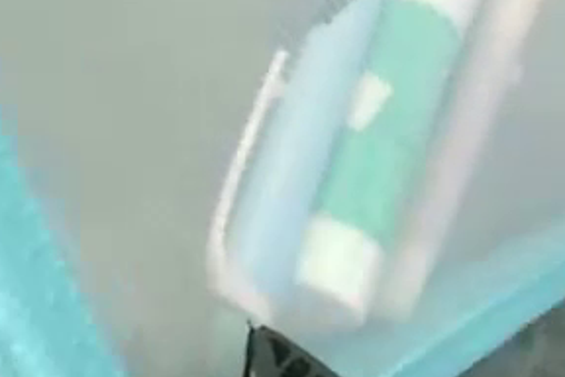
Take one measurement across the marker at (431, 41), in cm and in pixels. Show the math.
Physical size ≈ 2.0 cm
Edges: (379, 22), (460, 52)
Size in the image = √((460 - 379)² + (52 - 22)²) = 86 px
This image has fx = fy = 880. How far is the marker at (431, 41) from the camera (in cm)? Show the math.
Depth = focal length · physical size / size in the image = 880 · 2.0 / 86 = 20.5 cm
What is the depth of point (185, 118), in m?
0.188
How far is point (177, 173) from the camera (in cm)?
18.8
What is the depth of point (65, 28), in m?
0.182
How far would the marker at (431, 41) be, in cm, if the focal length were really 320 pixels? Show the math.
Depth = focal length · physical size / size in the image = 320 · 2.0 / 86 = 7.4 cm
